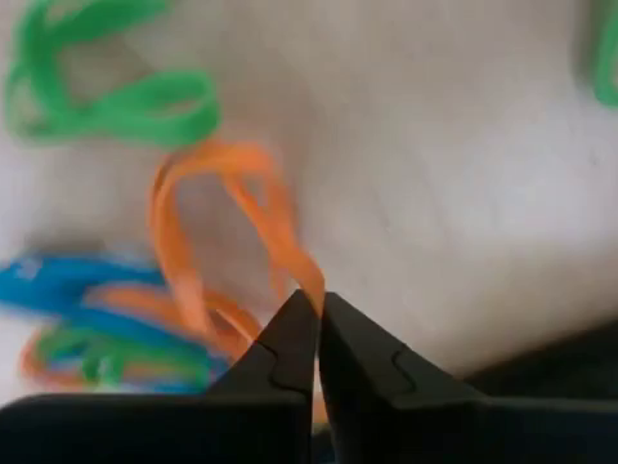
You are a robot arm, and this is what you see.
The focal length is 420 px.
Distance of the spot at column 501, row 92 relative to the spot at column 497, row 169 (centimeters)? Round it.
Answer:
About 2 cm, straight-line.
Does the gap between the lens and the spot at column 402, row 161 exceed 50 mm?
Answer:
Yes
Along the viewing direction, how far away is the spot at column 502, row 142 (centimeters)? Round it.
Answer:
Roughly 9 cm from the viewpoint.
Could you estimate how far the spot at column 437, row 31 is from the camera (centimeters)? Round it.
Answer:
Roughly 8 cm from the viewpoint.
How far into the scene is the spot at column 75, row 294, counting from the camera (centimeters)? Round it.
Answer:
It's roughly 10 cm from the lens.
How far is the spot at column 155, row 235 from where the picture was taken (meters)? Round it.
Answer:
I'd estimate 0.10 m.
